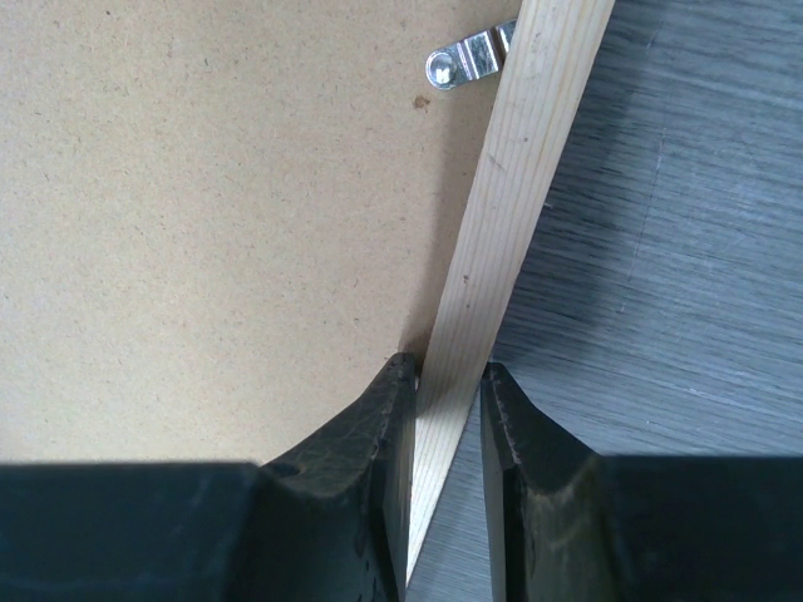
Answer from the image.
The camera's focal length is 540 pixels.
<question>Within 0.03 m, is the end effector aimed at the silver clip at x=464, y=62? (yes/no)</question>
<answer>no</answer>
